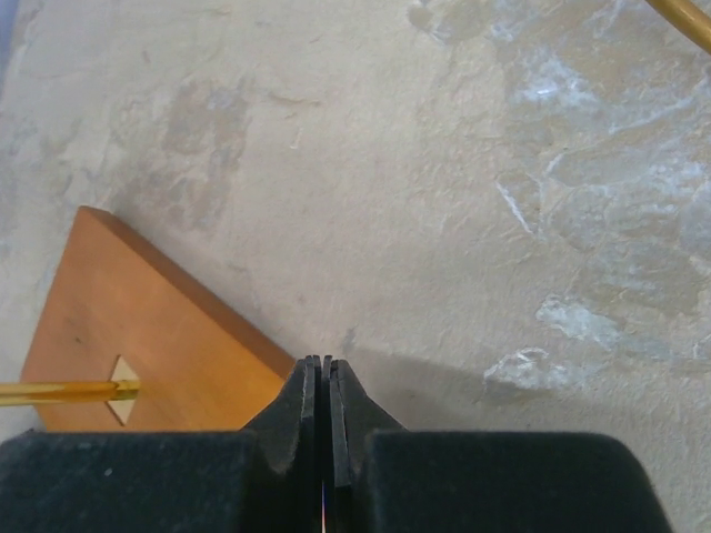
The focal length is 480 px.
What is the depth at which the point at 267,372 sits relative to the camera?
0.569 feet

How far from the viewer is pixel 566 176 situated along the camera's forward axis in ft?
0.48

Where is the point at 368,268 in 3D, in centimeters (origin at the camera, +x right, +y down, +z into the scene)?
(0.4, 0.1, 18.0)

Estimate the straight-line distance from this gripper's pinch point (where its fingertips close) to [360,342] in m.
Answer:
0.03

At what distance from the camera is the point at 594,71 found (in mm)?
146

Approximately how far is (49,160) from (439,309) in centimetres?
35.3

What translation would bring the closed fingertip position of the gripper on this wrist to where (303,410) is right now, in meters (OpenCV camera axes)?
(-0.001, -0.008, -0.048)

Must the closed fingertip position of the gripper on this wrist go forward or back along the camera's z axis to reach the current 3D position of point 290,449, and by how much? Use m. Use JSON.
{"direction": "back", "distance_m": 0.068}

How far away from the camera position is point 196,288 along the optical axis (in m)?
0.22

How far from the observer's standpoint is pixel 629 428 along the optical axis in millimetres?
126

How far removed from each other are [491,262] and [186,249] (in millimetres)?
159

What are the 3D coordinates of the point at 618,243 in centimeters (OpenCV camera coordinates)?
(7.2, -0.6, 13.5)

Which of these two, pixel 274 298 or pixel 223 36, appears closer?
pixel 274 298

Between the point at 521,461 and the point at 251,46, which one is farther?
the point at 251,46

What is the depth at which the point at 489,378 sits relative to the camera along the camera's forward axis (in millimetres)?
148

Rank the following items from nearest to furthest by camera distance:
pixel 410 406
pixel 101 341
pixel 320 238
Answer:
pixel 410 406 → pixel 320 238 → pixel 101 341

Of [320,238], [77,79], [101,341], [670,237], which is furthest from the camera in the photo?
[77,79]

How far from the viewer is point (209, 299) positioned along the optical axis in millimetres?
218

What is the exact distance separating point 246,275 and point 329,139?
7.1cm

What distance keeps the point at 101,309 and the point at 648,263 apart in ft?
0.79

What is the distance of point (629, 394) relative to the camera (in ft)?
0.42

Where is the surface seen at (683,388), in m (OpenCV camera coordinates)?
(0.081, 0.030, 0.121)

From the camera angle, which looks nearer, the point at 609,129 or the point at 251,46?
the point at 609,129

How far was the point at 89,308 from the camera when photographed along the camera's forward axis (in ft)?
0.82

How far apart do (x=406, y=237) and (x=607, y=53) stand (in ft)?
0.27

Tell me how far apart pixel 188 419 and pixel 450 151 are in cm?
14.6

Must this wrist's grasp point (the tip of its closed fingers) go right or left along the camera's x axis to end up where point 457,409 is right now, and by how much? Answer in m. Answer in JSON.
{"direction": "right", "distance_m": 0.042}
